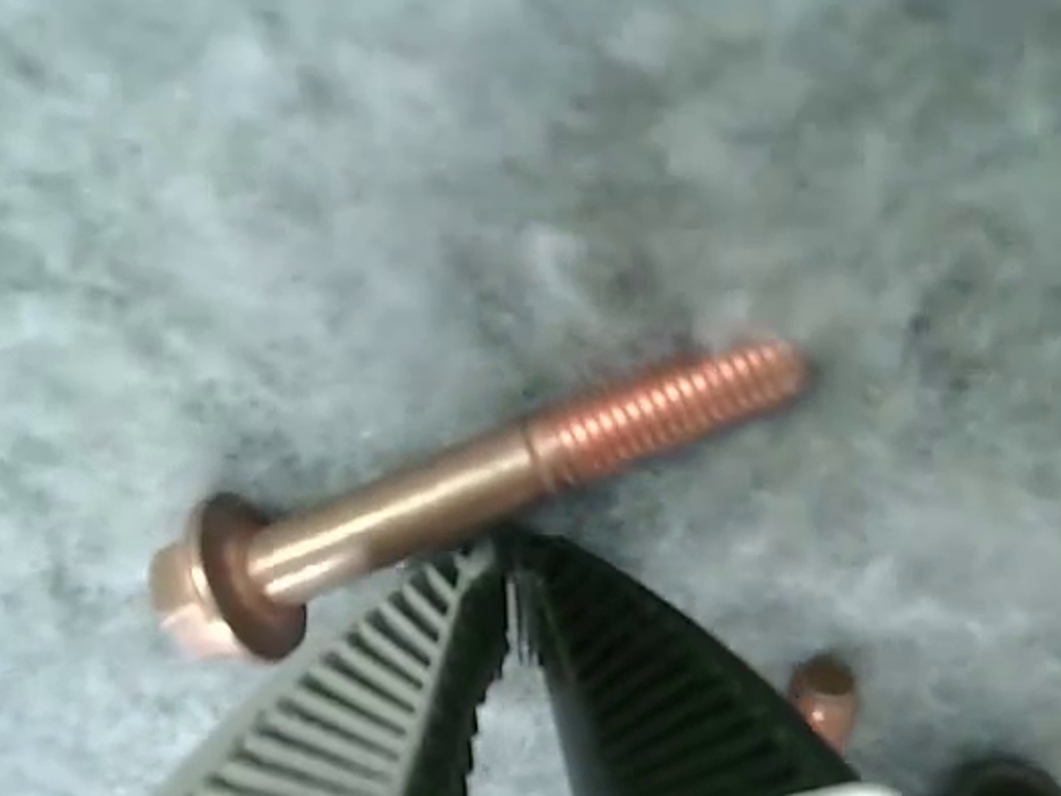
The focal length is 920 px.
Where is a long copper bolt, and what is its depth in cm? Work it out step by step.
Location: (235, 580)
Endpoints: (162, 620), (668, 364)
Apparent size = √((668 - 162)² + (620 - 364)²) = 567 px
Physical size ≈ 7.2 cm
Distance from the camera = focal length · physical size / apparent size = 920 · 7.2 / 567 = 11.7 cm
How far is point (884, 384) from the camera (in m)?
0.113
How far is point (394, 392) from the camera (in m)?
0.114
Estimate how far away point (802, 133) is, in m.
0.098
